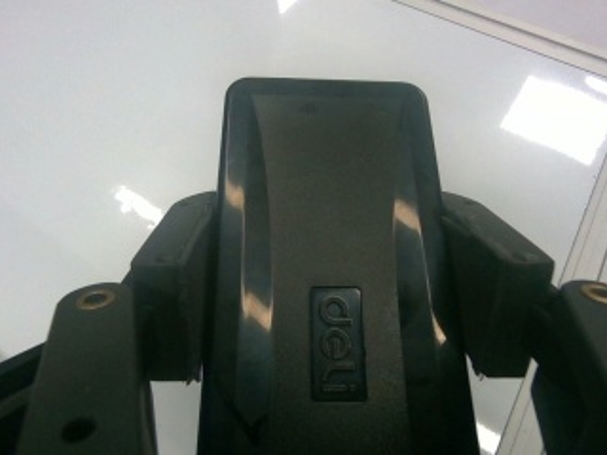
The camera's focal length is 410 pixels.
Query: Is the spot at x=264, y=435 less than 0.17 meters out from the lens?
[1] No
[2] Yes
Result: 2
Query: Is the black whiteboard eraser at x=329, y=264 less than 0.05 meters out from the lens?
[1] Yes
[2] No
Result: 2
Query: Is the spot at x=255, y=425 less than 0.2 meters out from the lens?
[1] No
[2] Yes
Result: 2
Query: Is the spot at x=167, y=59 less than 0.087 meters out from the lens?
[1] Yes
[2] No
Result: 2
